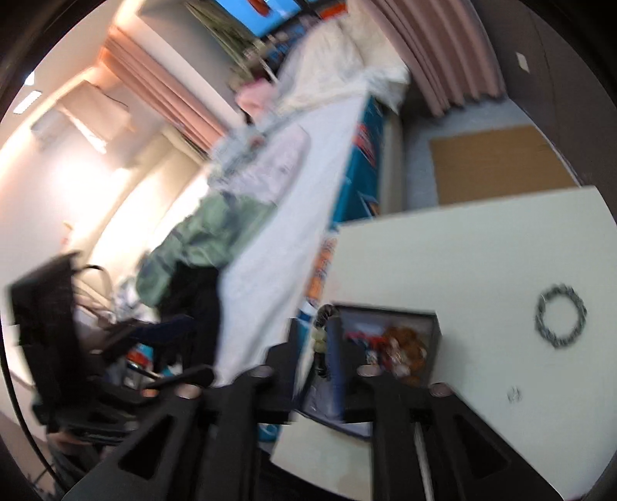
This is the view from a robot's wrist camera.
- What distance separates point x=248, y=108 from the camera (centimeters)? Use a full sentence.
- Point x=248, y=108 is at a depth of 151.3 cm.
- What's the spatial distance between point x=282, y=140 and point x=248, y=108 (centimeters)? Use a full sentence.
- The straight-line distance between point x=282, y=140 and point x=248, y=108 is 102.3 cm.
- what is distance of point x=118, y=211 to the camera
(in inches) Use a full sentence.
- Point x=118, y=211 is at a depth of 59.3 in.
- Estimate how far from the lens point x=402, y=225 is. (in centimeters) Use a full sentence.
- The estimated depth of point x=402, y=225 from the camera is 31.2 cm.
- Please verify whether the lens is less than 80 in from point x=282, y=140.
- yes
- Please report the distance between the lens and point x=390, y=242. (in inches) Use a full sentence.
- In this image, the depth of point x=390, y=242 is roughly 12.1 in.
